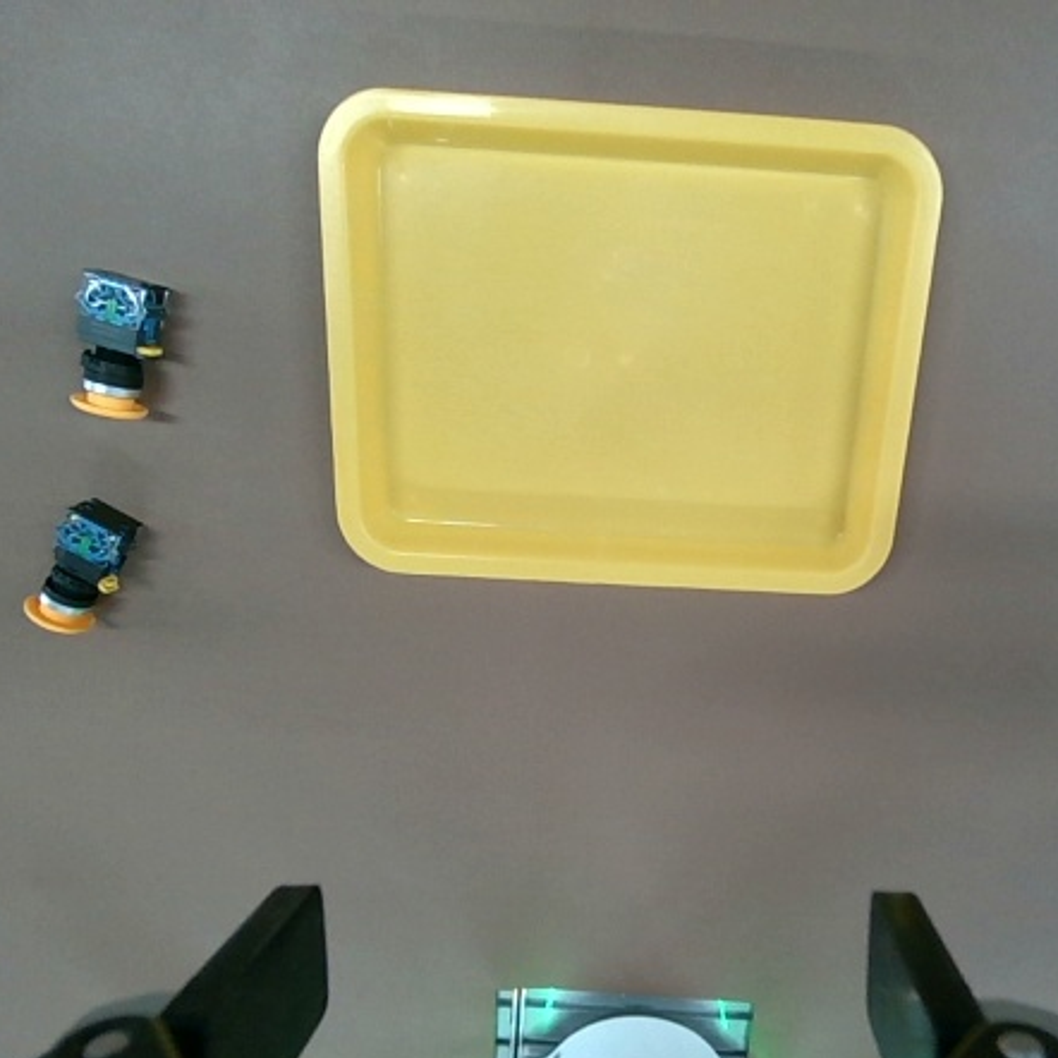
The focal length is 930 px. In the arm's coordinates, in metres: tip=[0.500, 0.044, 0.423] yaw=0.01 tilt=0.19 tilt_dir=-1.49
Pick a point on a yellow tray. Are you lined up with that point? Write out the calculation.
Yellow tray: at (628, 329)
Going straight down, the gripper lands at: (633, 467)
Offset right in the image ≈ -0.001 m
Offset up in the image ≈ 0.083 m
Image right, in the arm's axes = (cos(yaw), sin(yaw)) = (cos(0.01), sin(0.01)) = (1.000, 0.010)
Image up, in the arm's axes = (-sin(yaw), cos(yaw)) = (-0.010, 1.000)
Move = offset right × image right + offset up × image up = -0.001 × (1.000, 0.010) + 0.083 × (-0.010, 1.000) = (-0.002, 0.083) m
New position = tip + move = (0.500, 0.044) + (-0.002, 0.083) = (0.498, 0.127) m
Distance to move = √((-0.002)² + 0.083²) = 0.083 m
Lined up (within 0.02 m)? 0.083 ≥ 0.02, so no
